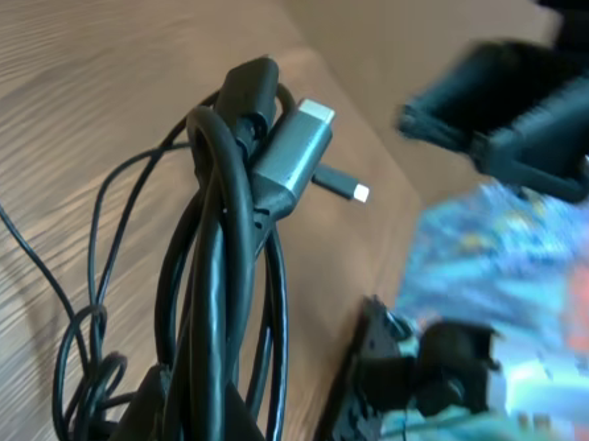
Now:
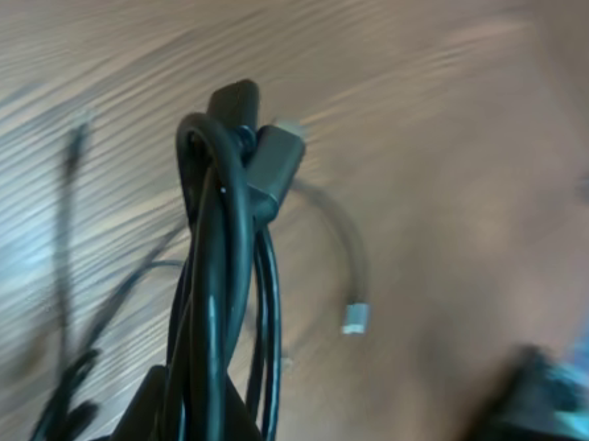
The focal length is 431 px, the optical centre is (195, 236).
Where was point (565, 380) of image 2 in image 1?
[398, 319]
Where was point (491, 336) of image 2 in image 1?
[342, 296]
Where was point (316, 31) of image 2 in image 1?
[157, 66]
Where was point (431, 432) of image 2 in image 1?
[313, 383]
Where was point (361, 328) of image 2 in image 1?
hidden
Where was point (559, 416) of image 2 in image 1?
[400, 345]
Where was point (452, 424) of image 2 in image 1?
[328, 373]
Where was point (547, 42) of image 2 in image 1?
[333, 67]
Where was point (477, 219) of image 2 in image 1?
[313, 206]
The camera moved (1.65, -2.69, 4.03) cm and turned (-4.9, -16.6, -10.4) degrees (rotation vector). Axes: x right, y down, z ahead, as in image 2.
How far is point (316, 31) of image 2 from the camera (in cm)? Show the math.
Same point in image 1: (157, 66)
Lens distortion: small
Without the rotation = (157, 66) rotated by (4.9, 16.6, 10.4) degrees = (321, 24)
Parallax in y = 24 - 31 = -7 px, too small to triangulate
Depth by eye: about 47.1 cm
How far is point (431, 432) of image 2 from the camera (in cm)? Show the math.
Same point in image 1: (313, 383)
Lens distortion: small
Without the rotation = (313, 383) rotated by (4.9, 16.6, 10.4) degrees = (427, 390)
Parallax in y = 390 - 432 = -42 px
Pixels from centre = 390 - 236 = 154 px
Depth = (focal length * move down - pixels from centre * move ahead) / parallax = (431 * (-2.69) - 154 * 4.03) / (-42) = (-1159.39 - 620.62) / (-42) = -1780.01 / (-42) = 42.4 cm
